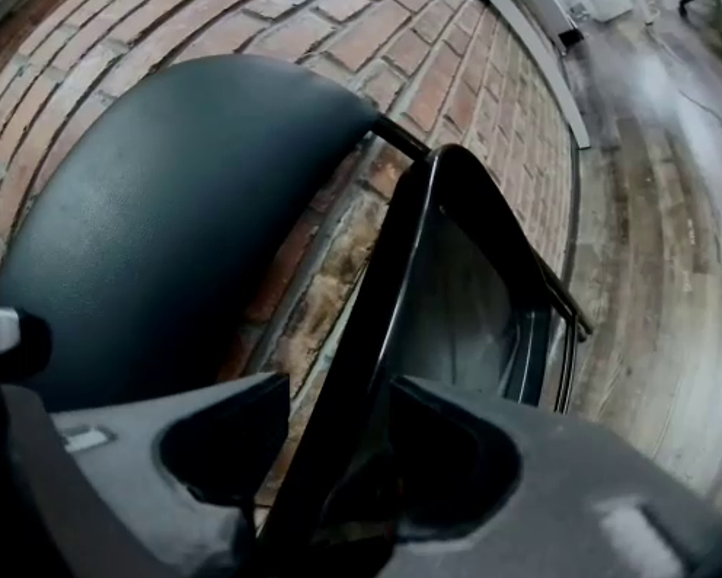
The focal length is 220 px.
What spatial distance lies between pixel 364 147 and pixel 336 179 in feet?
0.173

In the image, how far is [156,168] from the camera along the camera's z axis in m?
0.093

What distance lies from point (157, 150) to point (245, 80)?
0.290 feet

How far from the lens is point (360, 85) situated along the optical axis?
0.636 feet

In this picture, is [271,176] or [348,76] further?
[348,76]

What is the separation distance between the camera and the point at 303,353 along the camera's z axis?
0.214 meters

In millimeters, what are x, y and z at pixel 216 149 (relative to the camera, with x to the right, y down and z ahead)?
(-95, -92, 110)

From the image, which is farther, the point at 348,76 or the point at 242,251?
the point at 348,76

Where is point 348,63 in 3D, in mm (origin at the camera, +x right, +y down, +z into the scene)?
(-8, -264, 183)

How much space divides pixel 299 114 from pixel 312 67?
106 mm

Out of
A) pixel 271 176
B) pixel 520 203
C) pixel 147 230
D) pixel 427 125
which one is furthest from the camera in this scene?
pixel 520 203

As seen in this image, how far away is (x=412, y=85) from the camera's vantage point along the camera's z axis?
226mm

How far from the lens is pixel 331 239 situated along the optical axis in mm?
209

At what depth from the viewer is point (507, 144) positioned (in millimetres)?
342

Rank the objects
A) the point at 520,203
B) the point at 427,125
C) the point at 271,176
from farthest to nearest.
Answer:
the point at 520,203
the point at 427,125
the point at 271,176

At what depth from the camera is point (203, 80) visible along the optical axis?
0.323ft

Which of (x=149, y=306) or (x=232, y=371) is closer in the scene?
(x=149, y=306)

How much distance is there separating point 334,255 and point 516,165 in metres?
0.433

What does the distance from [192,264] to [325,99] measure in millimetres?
169

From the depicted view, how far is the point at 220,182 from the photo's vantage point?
0.115m

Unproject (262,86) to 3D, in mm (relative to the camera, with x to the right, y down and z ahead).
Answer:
(-75, -158, 121)

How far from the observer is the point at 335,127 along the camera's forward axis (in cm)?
15.5

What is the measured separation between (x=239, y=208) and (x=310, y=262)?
0.293 ft
